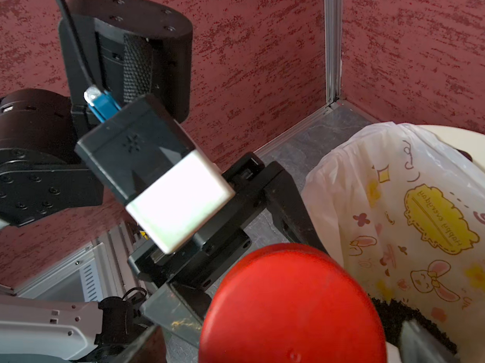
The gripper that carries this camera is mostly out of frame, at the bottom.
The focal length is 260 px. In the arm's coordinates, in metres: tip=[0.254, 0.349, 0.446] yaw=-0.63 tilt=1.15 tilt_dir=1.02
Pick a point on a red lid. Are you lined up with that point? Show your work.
Red lid: at (293, 346)
Spot straight below the gripper: (281, 342)
Gap right in the image ≈ 0.005 m
Gap up in the image ≈ -0.002 m
Image right, in the arm's axes = (cos(yaw), sin(yaw)) = (cos(-0.63), sin(-0.63)) = (0.808, -0.589)
Image up, in the arm's axes = (-sin(yaw), cos(yaw)) = (0.589, 0.808)
Move = gap right × image right + gap up × image up = 0.005 × (0.808, -0.589) + (-0.002) × (0.589, 0.808) = (0.003, -0.005) m
Target = tip + move = (0.254, 0.349) + (0.003, -0.005) = (0.257, 0.344) m
Distance to move = √(0.003² + (-0.005)²) = 0.006 m
Lined up (within 0.02 m)? 0.006 < 0.02, so yes
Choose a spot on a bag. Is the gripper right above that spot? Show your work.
Bag: at (443, 244)
Spot straight below the gripper: (281, 342)
Gap right in the image ≈ 0.184 m
Gap up in the image ≈ 0.158 m
Image right, in the arm's axes = (cos(yaw), sin(yaw)) = (cos(-0.63), sin(-0.63)) = (0.808, -0.589)
Image up, in the arm's axes = (-sin(yaw), cos(yaw)) = (0.589, 0.808)
Move = gap right × image right + gap up × image up = 0.184 × (0.808, -0.589) + 0.158 × (0.589, 0.808) = (0.242, 0.019) m
Target = tip + move = (0.254, 0.349) + (0.242, 0.019) = (0.496, 0.368) m
Distance to move = √(0.242² + 0.019²) = 0.243 m
Lined up (within 0.02 m)? 0.243 ≥ 0.02, so no
